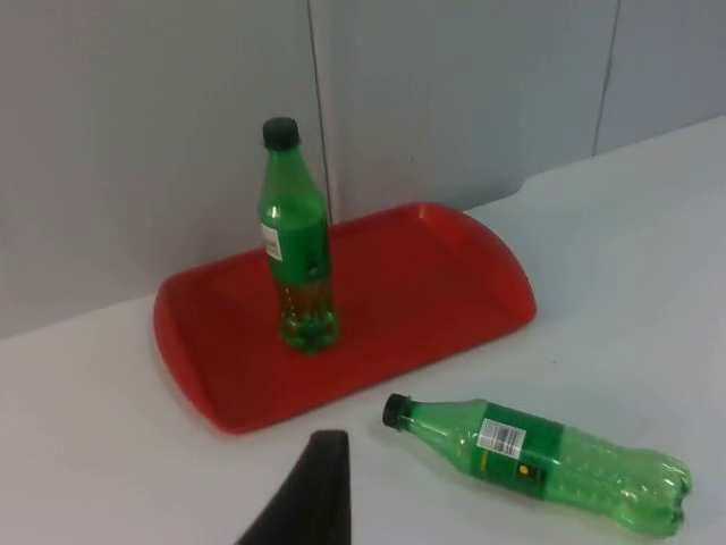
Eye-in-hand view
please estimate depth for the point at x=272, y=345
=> roughly 70.8 centimetres
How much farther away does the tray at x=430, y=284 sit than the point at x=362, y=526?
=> roughly 22.6 centimetres
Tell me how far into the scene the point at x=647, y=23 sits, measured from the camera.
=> roughly 89.1 centimetres
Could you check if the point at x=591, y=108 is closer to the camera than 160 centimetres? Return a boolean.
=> true
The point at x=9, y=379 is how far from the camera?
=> roughly 69.0 centimetres
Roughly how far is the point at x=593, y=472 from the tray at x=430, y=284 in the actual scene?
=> roughly 30.3 centimetres
